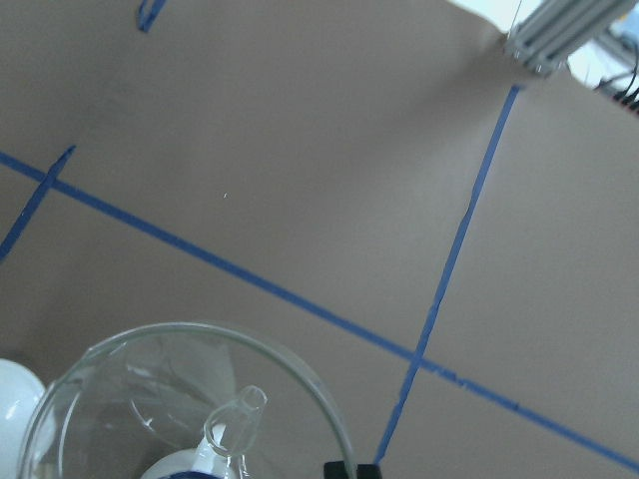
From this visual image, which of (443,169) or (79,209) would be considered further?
(443,169)

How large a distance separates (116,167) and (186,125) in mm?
79

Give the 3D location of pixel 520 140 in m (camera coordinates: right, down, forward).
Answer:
(0.239, -0.121, 0.552)

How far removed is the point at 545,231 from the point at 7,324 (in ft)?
1.823

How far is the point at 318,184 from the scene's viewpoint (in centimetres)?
48.5

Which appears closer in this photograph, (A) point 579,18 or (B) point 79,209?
(B) point 79,209

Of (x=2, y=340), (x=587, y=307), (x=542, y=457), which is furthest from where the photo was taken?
(x=587, y=307)

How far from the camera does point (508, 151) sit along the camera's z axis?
545mm

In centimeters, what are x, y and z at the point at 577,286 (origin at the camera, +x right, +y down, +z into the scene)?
(29.8, 5.2, 53.6)

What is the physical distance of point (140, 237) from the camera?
1.431ft

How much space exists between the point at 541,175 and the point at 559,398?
0.255 metres

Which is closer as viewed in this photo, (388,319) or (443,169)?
(388,319)

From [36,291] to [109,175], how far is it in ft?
0.402

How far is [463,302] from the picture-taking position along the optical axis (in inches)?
19.68

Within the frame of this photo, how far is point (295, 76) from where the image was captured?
0.501 metres

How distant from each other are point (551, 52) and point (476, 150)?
5.62 inches

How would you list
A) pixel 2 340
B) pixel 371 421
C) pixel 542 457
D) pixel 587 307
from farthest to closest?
pixel 587 307, pixel 542 457, pixel 371 421, pixel 2 340

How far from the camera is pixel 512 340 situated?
19.90 inches

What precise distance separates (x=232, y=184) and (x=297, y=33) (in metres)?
0.188

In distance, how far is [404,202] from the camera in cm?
50.5

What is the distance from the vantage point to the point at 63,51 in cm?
45.0

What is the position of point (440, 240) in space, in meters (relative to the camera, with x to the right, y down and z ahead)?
(0.132, -0.001, 0.507)

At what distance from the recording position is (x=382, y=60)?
1.733ft
